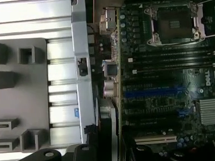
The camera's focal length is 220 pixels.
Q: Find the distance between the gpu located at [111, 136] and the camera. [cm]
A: About 14.1 cm
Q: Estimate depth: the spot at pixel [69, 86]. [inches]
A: About 15.8 in
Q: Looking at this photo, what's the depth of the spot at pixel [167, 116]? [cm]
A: About 38.8 cm
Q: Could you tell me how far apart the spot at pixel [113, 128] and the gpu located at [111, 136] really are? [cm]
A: About 0.5 cm
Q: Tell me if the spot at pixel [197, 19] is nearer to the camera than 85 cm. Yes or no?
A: Yes
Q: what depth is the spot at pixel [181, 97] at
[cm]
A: About 38.8 cm
